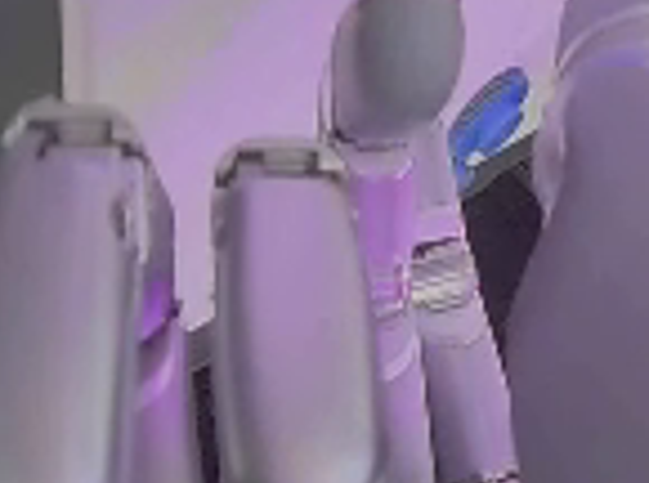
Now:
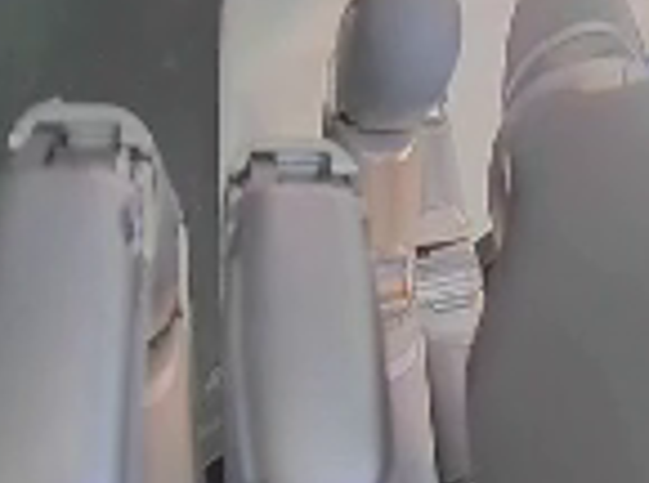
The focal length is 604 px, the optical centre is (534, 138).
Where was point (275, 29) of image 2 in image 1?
out of view
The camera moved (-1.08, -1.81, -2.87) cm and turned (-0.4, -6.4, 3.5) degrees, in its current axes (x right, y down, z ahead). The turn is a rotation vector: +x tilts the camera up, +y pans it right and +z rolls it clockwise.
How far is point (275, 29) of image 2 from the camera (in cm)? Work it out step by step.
Same point in image 1: out of view, so can't triangulate
Estimated depth ≈ 15.0 cm
